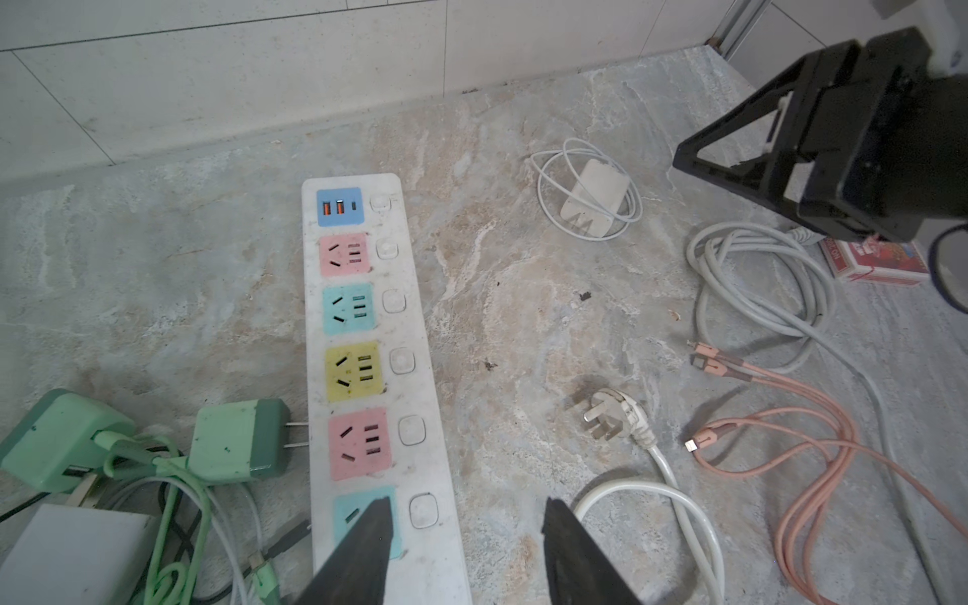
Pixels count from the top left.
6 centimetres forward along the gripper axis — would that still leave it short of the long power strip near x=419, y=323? Yep
